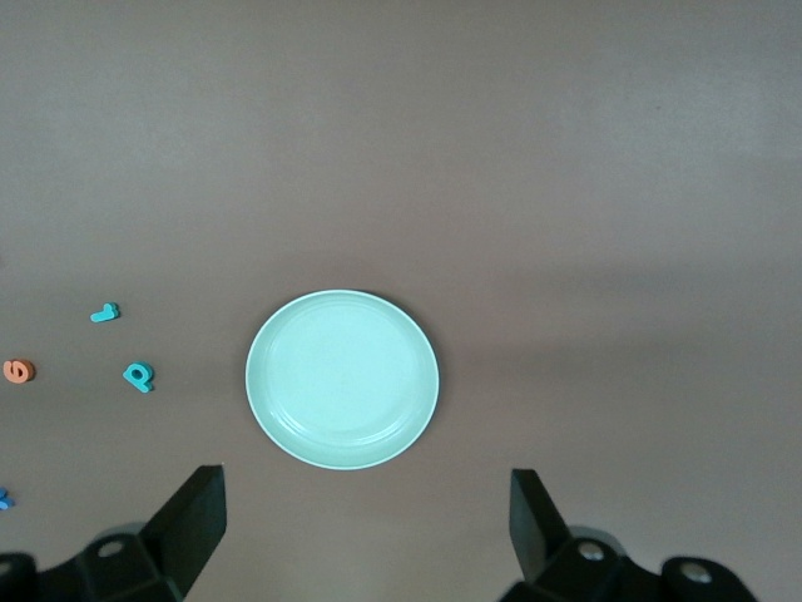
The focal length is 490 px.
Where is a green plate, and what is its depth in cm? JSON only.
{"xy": [341, 380], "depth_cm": 52.0}
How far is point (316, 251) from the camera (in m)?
0.492
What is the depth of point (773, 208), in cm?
48.1
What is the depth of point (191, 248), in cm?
49.1
